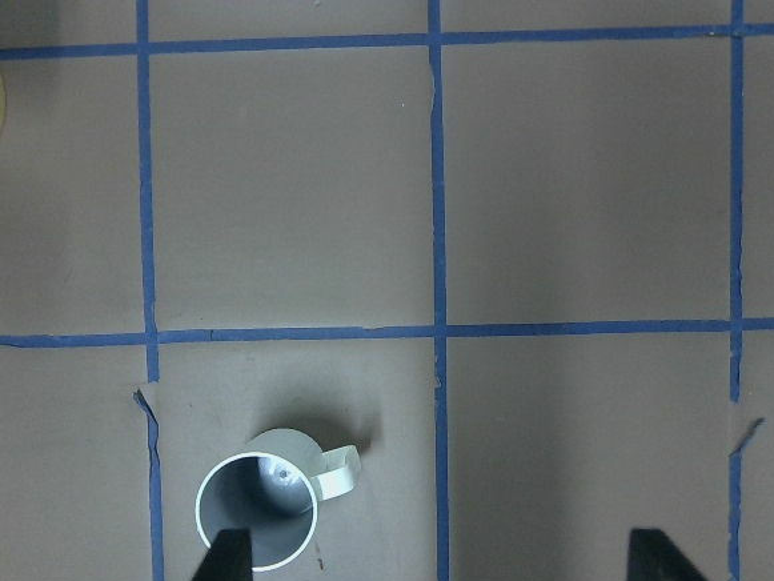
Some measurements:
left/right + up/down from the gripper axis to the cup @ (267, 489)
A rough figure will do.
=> 12 centimetres to the left and 12 centimetres down
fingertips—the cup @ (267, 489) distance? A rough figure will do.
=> About 38 centimetres
